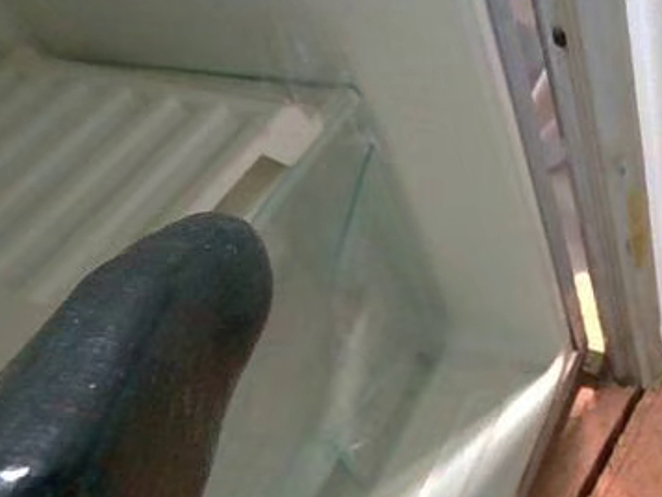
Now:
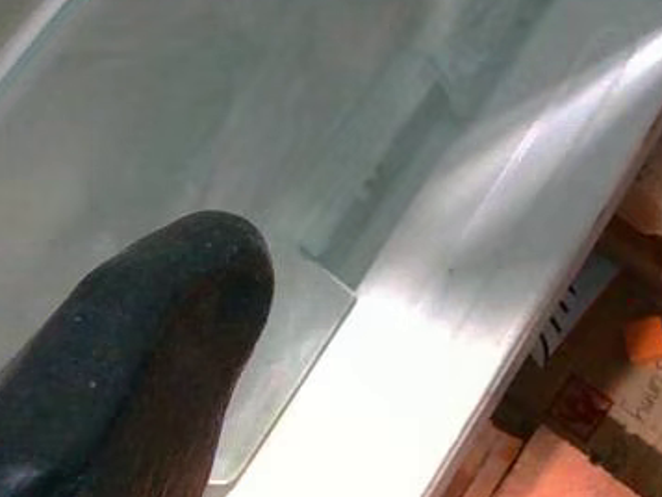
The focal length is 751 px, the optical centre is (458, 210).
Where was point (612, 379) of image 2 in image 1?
out of view
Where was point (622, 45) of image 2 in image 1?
[491, 407]
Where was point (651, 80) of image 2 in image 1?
[517, 435]
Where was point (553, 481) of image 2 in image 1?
out of view
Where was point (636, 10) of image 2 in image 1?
[500, 376]
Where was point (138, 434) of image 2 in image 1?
on the gripper
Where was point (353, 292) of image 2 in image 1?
out of view
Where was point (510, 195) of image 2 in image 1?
out of view
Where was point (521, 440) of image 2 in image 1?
out of view
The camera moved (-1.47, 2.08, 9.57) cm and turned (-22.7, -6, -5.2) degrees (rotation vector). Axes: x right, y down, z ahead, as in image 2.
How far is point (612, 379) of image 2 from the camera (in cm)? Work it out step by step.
Same point in image 1: out of view, so can't triangulate
Depth by eye ≈ 55.6 cm
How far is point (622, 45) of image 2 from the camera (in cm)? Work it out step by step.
Same point in image 1: (491, 407)
Lens distortion: small
With the camera's turn undone = (491, 407) rotated by (22.7, 6, 5.2) degrees = (565, 111)
Parallax in y = 111 − 45 = 66 px
Pixels from centre = 111 − 210 = -99 px
Depth = (focal length × move down − pixels from centre × move ahead) / parallax = (751 × 2.08 − (-99) × 9.57) / 66 = (1562.08 − (-947.43)) / 66 = 2509.51 / 66 = 38.0 cm
